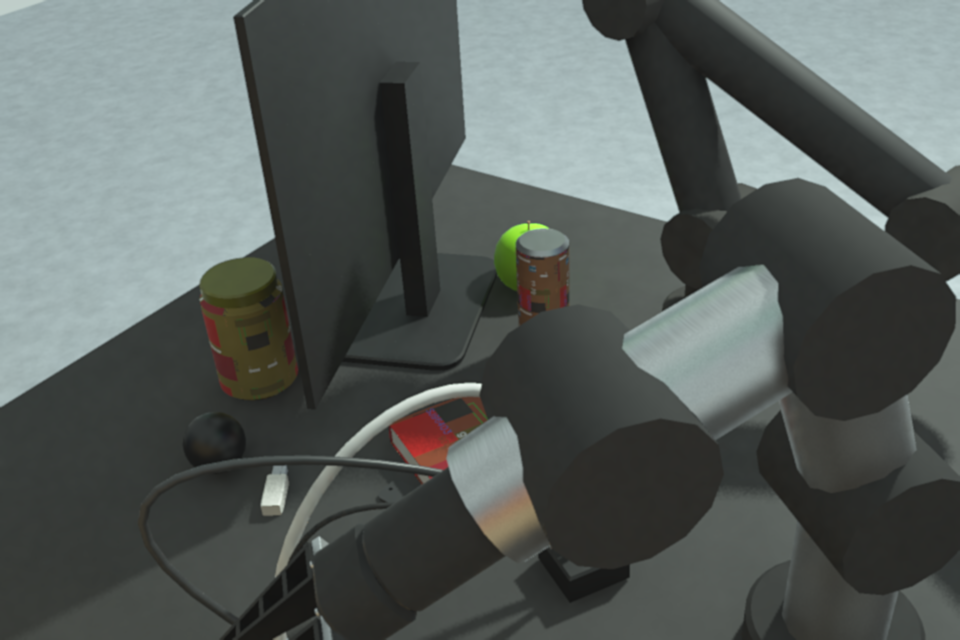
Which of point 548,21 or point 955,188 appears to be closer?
point 955,188

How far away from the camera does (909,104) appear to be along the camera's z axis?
3.798 meters

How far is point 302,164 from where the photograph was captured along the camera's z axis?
0.835 m

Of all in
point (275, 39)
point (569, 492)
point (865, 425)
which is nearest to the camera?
point (569, 492)

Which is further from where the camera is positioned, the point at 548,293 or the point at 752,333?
the point at 548,293

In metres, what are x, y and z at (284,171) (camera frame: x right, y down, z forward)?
(-0.150, -0.114, 0.802)

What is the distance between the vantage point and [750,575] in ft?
2.736

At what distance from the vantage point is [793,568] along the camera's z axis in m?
0.721

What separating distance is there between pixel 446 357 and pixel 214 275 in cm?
24.8

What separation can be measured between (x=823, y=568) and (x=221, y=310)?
1.934 feet

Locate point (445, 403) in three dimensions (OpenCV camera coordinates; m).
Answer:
(-0.033, 0.080, 0.997)

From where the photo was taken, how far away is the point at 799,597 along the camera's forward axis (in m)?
0.719

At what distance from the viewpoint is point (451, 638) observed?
79.9 cm

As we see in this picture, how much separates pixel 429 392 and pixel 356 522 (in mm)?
206

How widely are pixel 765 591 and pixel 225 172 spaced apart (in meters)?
3.147

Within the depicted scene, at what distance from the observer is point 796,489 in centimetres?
66.8

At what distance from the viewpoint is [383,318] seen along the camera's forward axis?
45.20 inches
